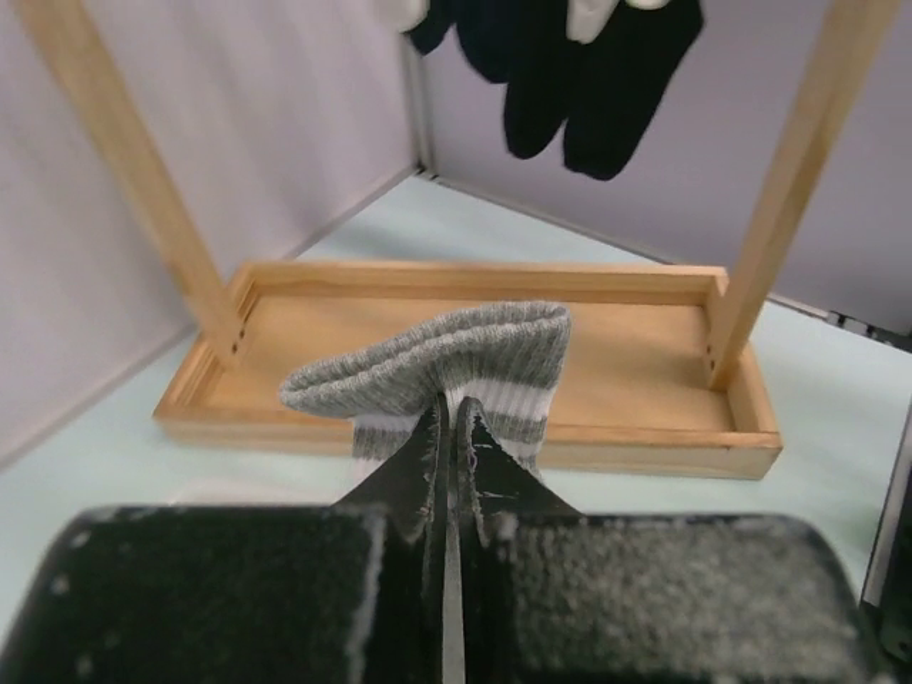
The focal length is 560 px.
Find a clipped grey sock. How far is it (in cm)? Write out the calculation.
Position in the image: (499, 352)
Edge pixels: (281, 390), (556, 386)
Span in pixels = sqrt((556 - 281)^2 + (390 - 386)^2) = 275 px
Actual span: about 7.1 cm
Depth = focal length * actual span / span in pixels = 560 * 7.1 / 275 = 14.5 cm
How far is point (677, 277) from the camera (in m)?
0.615
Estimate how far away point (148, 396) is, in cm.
61.1
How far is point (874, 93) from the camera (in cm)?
51.2
